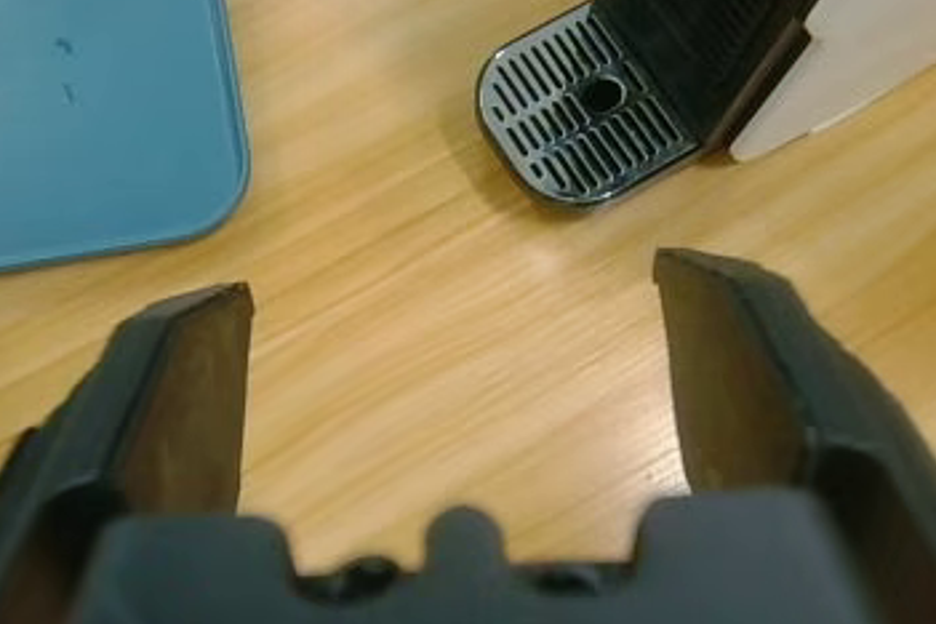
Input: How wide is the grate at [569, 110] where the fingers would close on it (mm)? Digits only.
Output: 69
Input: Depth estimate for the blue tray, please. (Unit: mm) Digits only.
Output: 355
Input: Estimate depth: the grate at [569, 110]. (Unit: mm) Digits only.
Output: 339
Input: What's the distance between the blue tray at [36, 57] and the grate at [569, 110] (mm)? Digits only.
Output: 239
